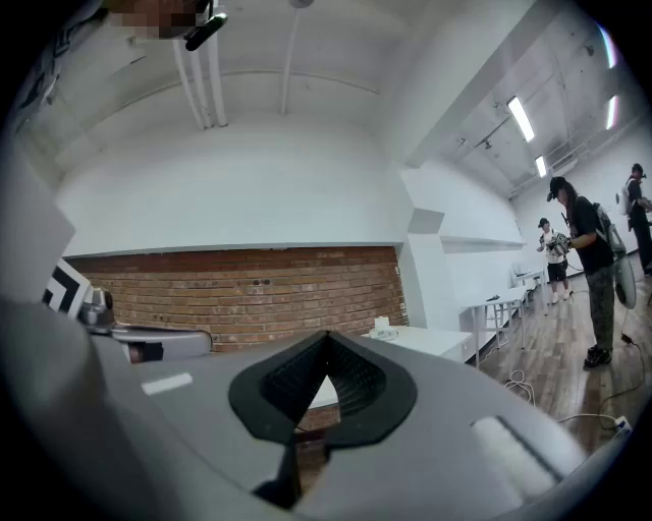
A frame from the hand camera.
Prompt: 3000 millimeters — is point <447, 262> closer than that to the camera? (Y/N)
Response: Y

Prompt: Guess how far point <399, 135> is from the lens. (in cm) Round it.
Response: 115 centimeters

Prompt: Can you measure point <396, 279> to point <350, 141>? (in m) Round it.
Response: 1.46 meters

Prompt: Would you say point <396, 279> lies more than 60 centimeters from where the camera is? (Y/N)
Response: Y

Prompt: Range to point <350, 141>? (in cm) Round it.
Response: 140 centimeters

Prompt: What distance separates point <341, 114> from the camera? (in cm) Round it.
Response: 145 centimeters

